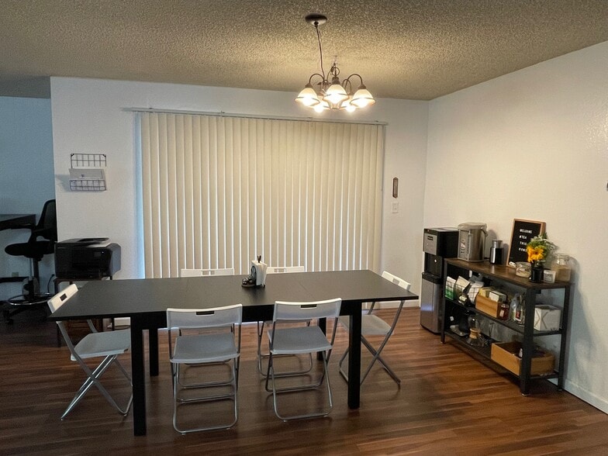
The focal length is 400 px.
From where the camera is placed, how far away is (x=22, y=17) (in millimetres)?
2547

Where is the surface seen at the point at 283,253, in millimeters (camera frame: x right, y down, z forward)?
(-248, 314, 4859)

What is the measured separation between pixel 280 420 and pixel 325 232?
260 centimetres

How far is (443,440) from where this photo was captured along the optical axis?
2512mm

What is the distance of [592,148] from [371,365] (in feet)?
7.57

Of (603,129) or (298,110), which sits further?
(298,110)

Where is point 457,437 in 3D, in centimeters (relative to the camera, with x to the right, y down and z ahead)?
(97, 132, 255)

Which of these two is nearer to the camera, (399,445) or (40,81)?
(399,445)

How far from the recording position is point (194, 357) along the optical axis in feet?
8.32

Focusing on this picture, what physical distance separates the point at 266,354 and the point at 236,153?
7.32ft

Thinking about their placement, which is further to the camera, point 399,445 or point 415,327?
point 415,327

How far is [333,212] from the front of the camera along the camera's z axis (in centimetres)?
496

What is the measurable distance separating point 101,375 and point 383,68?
360 cm

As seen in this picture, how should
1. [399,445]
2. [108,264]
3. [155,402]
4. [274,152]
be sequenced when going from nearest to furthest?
[399,445] → [155,402] → [108,264] → [274,152]

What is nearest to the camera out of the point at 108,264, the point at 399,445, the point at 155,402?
the point at 399,445

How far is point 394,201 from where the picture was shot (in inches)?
203

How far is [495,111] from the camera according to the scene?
12.9ft

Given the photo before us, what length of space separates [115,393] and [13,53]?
2857 millimetres

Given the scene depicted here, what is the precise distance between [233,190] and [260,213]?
0.42m

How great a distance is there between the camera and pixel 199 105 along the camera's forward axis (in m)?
4.45

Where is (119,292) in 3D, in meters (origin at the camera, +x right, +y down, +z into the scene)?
(-1.29, 0.45, 2.82)

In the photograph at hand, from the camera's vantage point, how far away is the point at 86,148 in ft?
14.0

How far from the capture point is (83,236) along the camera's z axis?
4.36 metres
